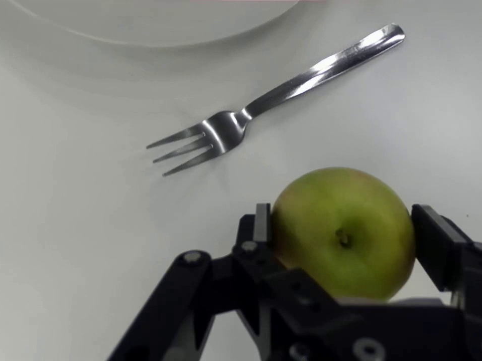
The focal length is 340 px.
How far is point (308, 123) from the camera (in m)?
0.225
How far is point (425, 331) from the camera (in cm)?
8.0
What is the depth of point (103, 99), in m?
0.215
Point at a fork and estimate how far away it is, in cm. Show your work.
Pixel: (226, 131)
Edge pixels: (166, 159), (403, 41)
Apparent size = √((403 − 166)² + (159 − 41)²) = 265 px
Physical size ≈ 17.8 cm
Distance = focal length × physical size / apparent size = 340 × 17.8 / 265 = 22.8 cm
